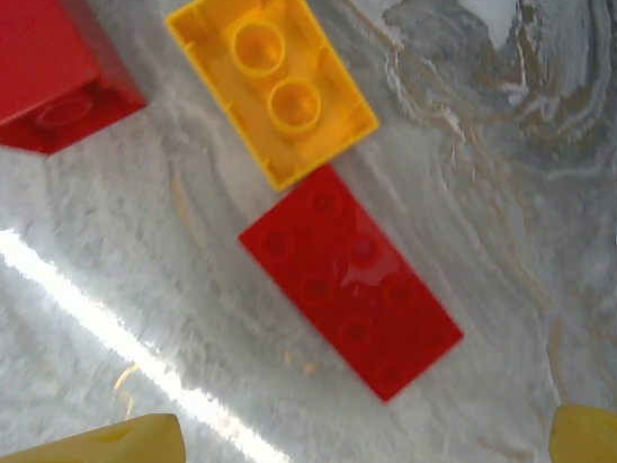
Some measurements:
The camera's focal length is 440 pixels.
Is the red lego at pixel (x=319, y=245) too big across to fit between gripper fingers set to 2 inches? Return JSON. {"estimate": false}
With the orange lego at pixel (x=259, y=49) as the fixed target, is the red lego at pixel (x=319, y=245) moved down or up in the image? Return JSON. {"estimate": "up"}
